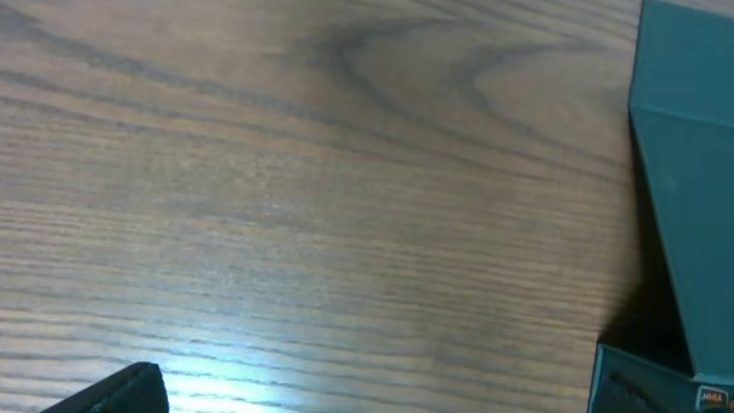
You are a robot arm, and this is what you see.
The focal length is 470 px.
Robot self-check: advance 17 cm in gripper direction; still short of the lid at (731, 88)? yes
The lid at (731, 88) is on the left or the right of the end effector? right
